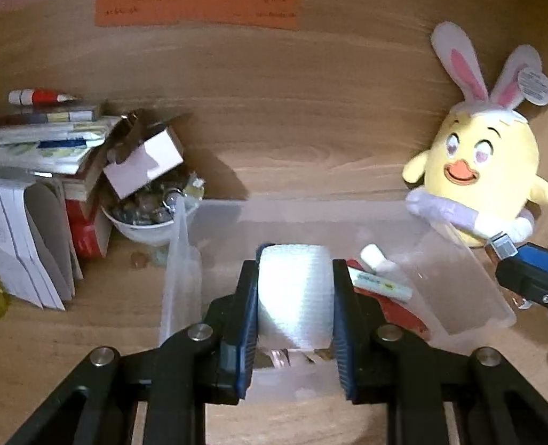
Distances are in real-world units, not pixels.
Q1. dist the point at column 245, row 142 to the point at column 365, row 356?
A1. 32.1 cm

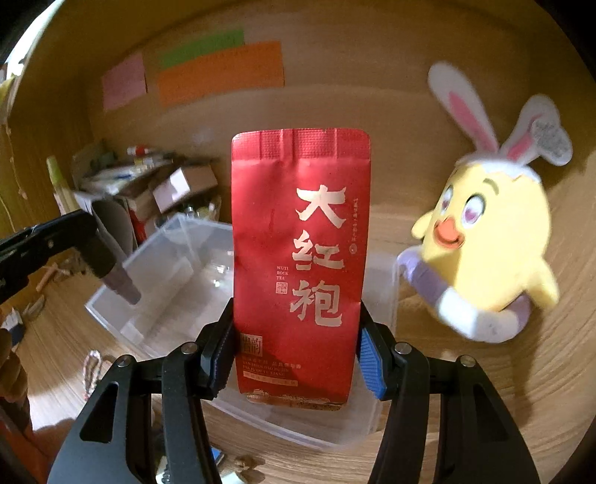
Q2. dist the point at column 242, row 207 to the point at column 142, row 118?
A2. 38.2 cm

